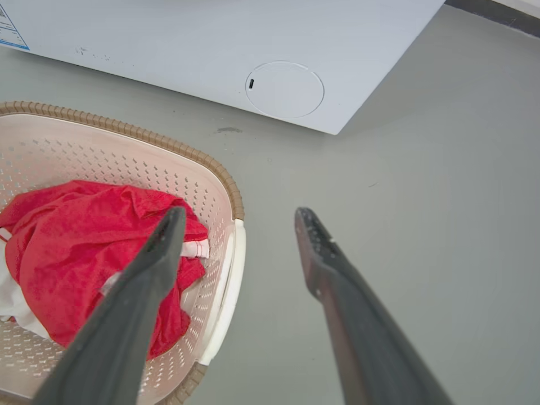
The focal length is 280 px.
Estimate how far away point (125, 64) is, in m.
0.442
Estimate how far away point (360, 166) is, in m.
0.497
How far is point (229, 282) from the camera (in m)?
0.223
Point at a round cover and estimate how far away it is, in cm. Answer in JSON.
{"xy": [285, 90], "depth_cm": 41.1}
